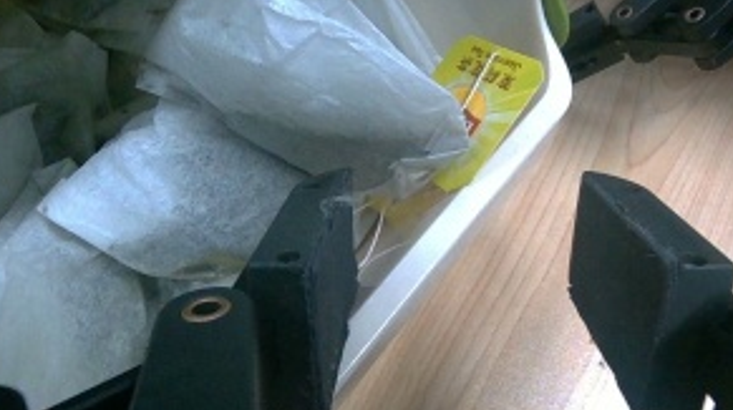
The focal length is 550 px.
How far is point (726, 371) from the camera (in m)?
0.071
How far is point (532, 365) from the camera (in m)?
0.151
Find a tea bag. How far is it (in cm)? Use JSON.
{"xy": [172, 199], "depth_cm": 10.5}
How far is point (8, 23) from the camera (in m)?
0.128
